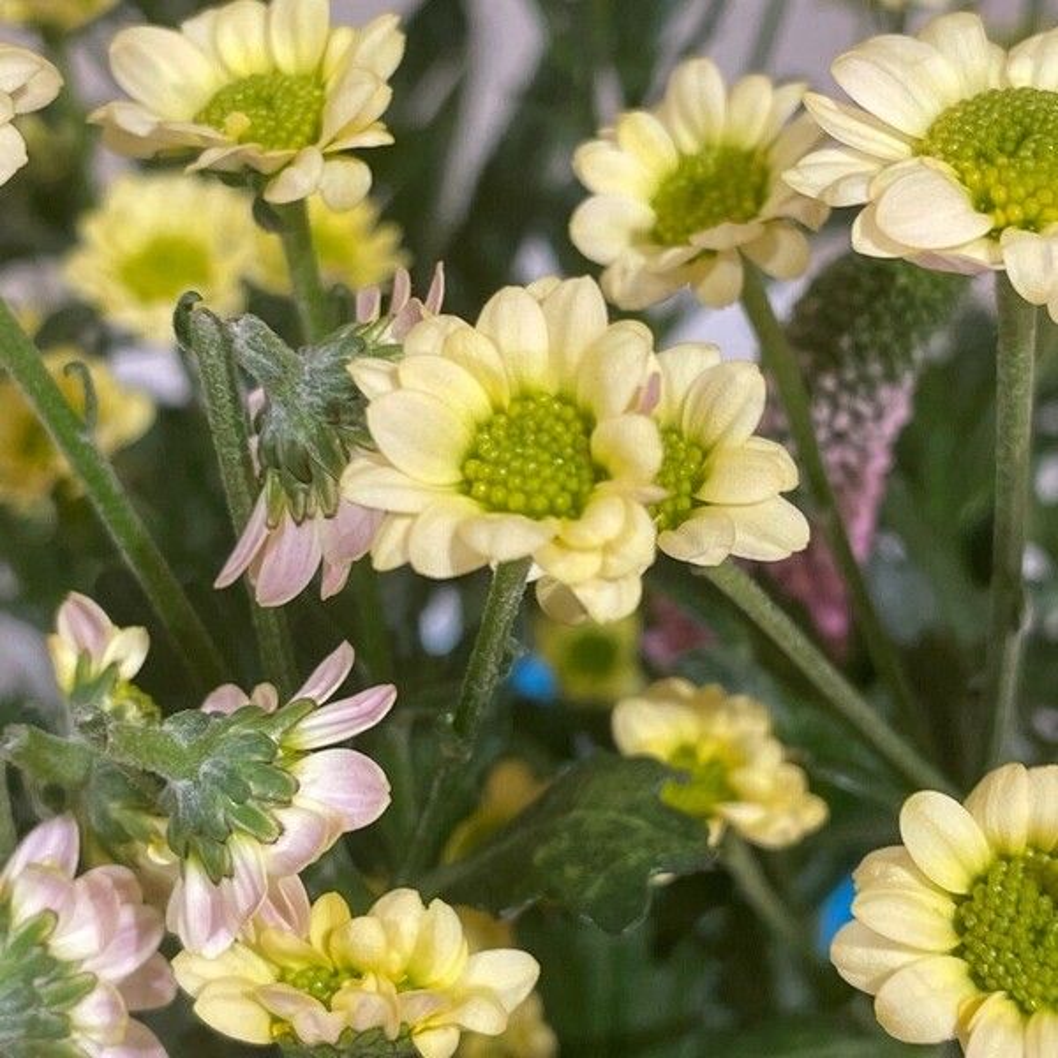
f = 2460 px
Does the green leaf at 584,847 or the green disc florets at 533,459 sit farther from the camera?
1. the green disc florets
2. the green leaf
2. the green leaf

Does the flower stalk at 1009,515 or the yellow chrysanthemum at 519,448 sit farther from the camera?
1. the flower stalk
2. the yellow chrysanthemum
1. the flower stalk

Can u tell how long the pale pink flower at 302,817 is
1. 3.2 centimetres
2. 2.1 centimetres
1. 3.2 centimetres

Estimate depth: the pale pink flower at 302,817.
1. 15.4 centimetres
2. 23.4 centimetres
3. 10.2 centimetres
2. 23.4 centimetres

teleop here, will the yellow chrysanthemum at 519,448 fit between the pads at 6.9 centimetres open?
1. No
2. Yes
2. Yes

